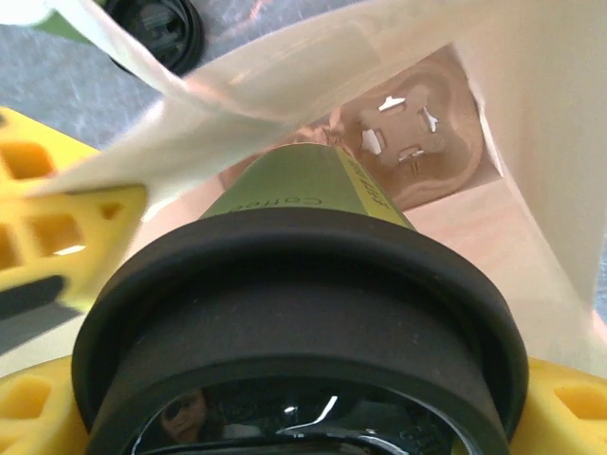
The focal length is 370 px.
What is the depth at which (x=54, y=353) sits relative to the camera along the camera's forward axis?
453 millimetres

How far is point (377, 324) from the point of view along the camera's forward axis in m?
0.05

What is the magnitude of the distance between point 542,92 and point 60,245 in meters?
0.36

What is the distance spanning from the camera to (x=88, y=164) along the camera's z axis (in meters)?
0.09

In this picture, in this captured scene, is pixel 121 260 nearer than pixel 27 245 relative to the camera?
No

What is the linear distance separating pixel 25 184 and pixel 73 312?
0.118 ft

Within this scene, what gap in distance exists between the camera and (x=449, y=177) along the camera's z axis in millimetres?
256

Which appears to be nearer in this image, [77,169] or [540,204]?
[77,169]

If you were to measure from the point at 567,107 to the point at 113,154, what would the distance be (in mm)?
355

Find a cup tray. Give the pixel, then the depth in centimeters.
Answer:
[408, 142], 25.0 centimeters

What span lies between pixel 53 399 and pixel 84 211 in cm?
4.6

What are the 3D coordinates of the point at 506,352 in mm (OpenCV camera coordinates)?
(34, 22, 62)

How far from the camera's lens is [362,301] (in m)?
0.05

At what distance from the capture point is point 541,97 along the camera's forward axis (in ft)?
1.02

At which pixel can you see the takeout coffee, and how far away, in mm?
[313, 190], 83 mm

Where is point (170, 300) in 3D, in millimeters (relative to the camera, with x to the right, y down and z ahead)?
(-23, 12, 61)

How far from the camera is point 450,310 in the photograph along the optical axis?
0.06 metres

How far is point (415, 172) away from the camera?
0.26 meters

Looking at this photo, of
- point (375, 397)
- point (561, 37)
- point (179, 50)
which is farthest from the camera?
point (179, 50)
